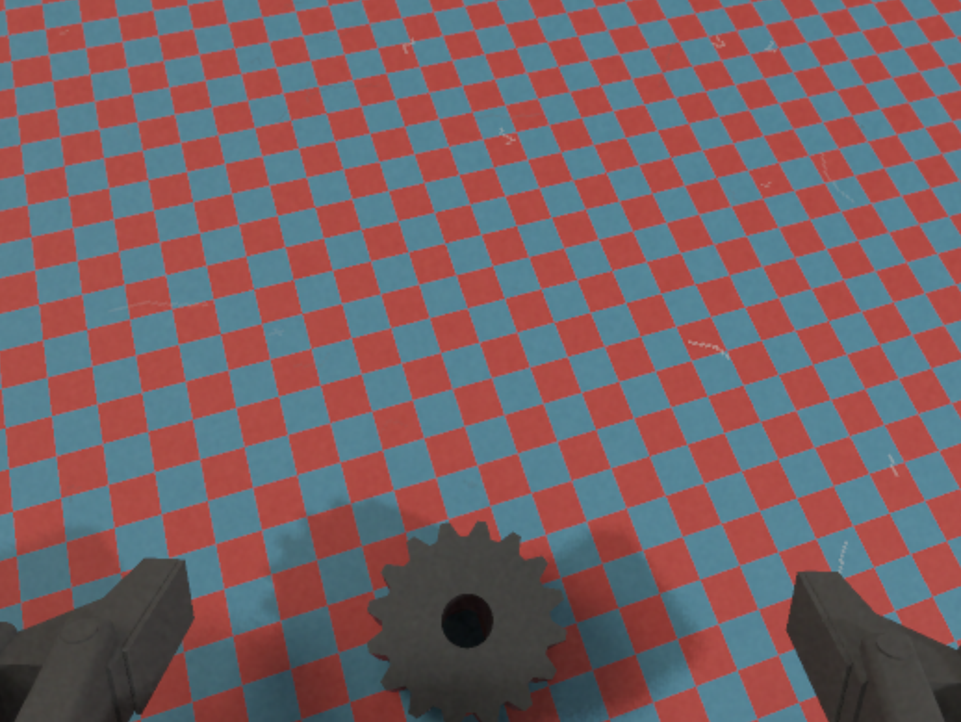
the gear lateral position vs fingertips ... 0.006 metres to the left
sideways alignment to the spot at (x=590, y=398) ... 0.021 metres to the right
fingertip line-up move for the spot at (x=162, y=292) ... 0.075 metres to the left, then 0.034 metres up
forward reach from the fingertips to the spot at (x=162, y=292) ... 0.061 metres
